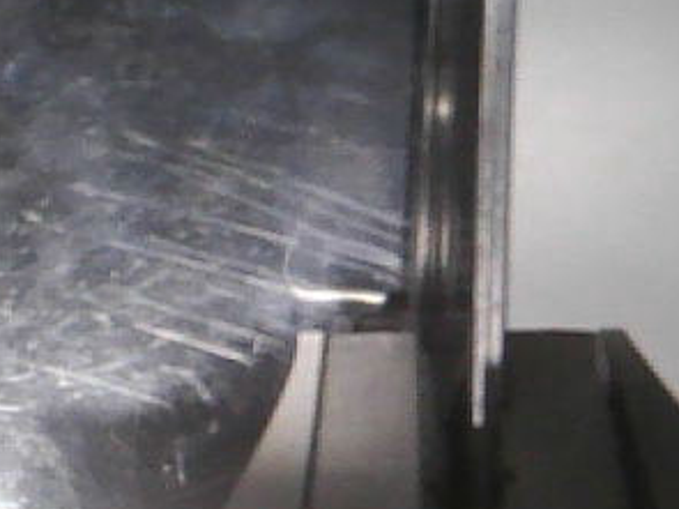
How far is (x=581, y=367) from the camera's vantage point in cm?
10.6

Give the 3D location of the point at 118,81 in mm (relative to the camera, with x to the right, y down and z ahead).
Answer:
(-27, -22, 143)

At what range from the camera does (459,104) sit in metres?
0.139

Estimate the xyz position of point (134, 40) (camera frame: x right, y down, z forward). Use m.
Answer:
(-0.026, -0.027, 0.143)

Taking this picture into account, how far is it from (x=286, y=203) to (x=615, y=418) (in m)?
0.055

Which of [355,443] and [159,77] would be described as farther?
[159,77]

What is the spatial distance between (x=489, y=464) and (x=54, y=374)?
5.9 centimetres

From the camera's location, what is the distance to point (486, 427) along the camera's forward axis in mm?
104

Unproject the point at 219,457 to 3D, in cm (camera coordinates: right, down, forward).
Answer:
(-1.3, 2.3, 13.7)

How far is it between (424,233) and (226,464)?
1.37 inches

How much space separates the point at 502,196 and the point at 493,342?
0.055ft

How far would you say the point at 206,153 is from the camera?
142 mm

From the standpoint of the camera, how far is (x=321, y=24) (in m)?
0.144

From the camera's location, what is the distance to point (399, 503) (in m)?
0.091

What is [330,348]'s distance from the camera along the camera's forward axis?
0.360 ft

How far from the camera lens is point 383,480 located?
9.4cm

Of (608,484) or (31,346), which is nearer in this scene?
(608,484)

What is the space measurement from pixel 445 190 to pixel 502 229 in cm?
1.9

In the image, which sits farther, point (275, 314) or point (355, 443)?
point (275, 314)

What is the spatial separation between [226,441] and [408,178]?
1.46 inches

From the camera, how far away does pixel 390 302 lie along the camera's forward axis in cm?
13.8
